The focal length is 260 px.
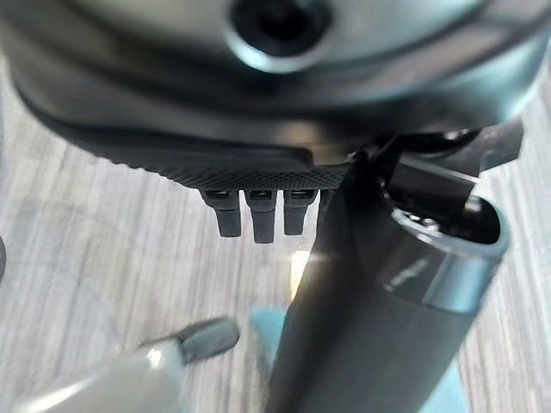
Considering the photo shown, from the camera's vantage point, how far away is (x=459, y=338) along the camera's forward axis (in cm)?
6.1

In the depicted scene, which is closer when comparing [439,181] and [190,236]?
[439,181]

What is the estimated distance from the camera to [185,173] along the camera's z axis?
0.080 metres

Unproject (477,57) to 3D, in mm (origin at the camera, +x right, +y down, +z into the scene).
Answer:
(32, -27, 44)

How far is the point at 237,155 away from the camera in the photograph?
0.065 meters

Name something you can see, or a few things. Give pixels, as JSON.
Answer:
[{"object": "cushion", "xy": [269, 331]}]

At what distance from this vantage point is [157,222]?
0.583m

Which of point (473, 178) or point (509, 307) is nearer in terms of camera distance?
point (473, 178)

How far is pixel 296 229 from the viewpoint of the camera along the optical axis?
0.171 meters

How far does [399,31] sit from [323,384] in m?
0.084

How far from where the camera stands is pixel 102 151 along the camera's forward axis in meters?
0.063

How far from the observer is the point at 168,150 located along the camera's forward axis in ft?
0.208

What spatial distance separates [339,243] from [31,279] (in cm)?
68.7

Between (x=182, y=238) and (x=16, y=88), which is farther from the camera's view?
(x=182, y=238)

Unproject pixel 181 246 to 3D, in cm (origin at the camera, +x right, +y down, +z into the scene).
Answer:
(-24.0, 6.8, 58.7)

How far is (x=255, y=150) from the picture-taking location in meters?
0.063

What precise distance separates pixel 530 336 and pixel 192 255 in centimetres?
97.5

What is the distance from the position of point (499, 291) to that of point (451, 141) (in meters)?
0.914
